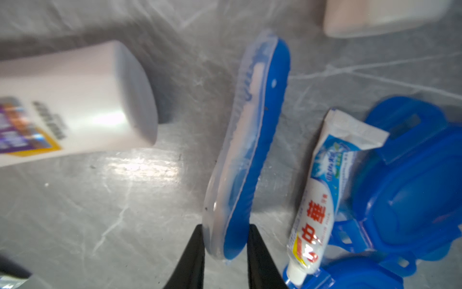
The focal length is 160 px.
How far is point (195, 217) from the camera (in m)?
0.108
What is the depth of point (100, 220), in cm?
10.5
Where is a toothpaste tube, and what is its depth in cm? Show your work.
Location: (347, 135)
Endpoints: (289, 255), (359, 121)
Size in the image = √((359 - 289)² + (255 - 121)²) = 151 px
True size ≈ 8.7 cm
Distance from the camera = focal length · true size / size in the image = 160 · 8.7 / 151 = 9.2 cm
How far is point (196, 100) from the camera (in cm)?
8.2
